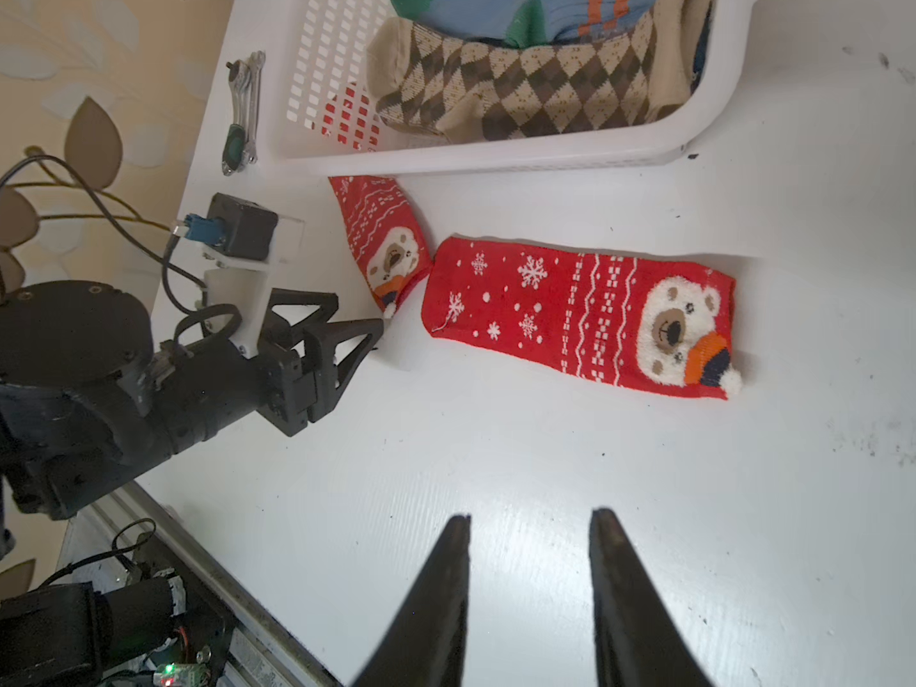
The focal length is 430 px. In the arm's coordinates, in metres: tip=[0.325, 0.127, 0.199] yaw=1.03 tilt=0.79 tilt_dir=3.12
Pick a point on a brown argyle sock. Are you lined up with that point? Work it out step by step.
Brown argyle sock: at (462, 91)
Where the gripper would land if it went straight down: (656, 449)
Error right in the image ~ -0.124 m
Error up in the image ~ 0.244 m
Image right, in the arm's axes = (cos(yaw), sin(yaw)) = (cos(1.03), sin(1.03)) = (0.515, 0.857)
Image up, in the arm's axes = (-sin(yaw), cos(yaw)) = (-0.857, 0.515)
Move = error right * image right + error up * image up = -0.124 * (0.515, 0.857) + 0.244 * (-0.857, 0.515) = (-0.273, 0.019) m
Goal = tip + move = (0.325, 0.127) + (-0.273, 0.019) = (0.052, 0.146) m
Length of the move = sqrt((-0.273)**2 + 0.019**2) = 0.274 m
Lined up (within 0.02 m)? 0.274 >= 0.02, so no
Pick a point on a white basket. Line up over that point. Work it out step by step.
White basket: at (330, 134)
Where the gripper would land if it went straight down: (656, 449)
Error right in the image ~ -0.247 m
Error up in the image ~ 0.233 m
Image right, in the arm's axes = (cos(yaw), sin(yaw)) = (cos(1.03), sin(1.03)) = (0.515, 0.857)
Image up, in the arm's axes = (-sin(yaw), cos(yaw)) = (-0.857, 0.515)
Move = error right * image right + error up * image up = -0.247 * (0.515, 0.857) + 0.233 * (-0.857, 0.515) = (-0.327, -0.092) m
Goal = tip + move = (0.325, 0.127) + (-0.327, -0.092) = (-0.002, 0.035) m
Length of the move = sqrt((-0.327)**2 + (-0.092)**2) = 0.340 m
Already lined up (within 0.02 m)? 0.340 >= 0.02, so no
